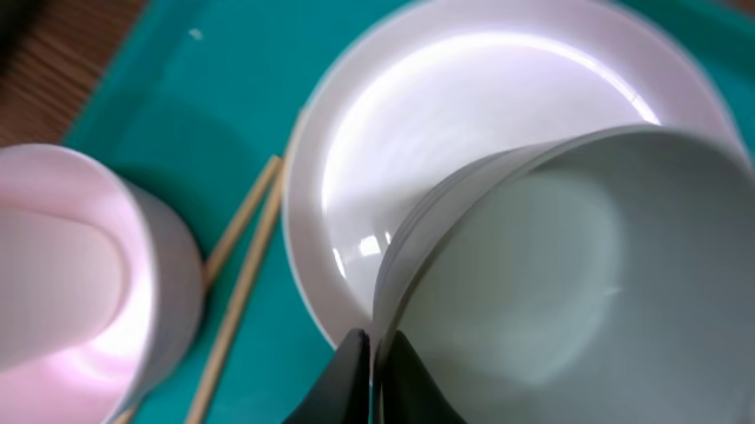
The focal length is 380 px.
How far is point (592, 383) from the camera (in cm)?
11.8
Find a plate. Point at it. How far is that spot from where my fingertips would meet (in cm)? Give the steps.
Where the fingertips would meet: at (373, 350), depth: about 9.5 cm
Plate: at (476, 78), depth: about 17.6 cm
Forward = object depth - fingertip depth = 17.6 - 9.5 = 8.1 cm
Right of the fingertips: about 4.7 cm
Down from the fingertips: about -9.6 cm
Straight-line distance = sqrt(forward^2 + right^2 + down^2) = sqrt(8.1^2 + 4.7^2 + (-9.6)^2) = 13.4 cm
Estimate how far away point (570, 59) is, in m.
0.170
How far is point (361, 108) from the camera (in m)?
0.177
